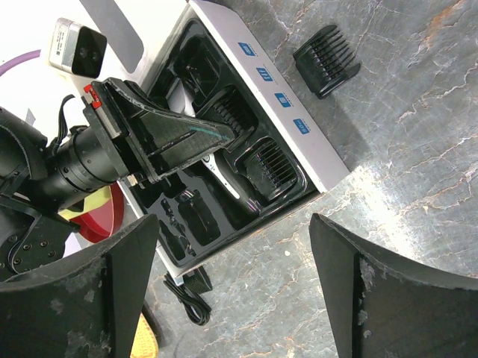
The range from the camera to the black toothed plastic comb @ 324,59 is 25.1 cm.
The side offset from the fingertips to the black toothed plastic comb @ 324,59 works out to 7.8 cm right.
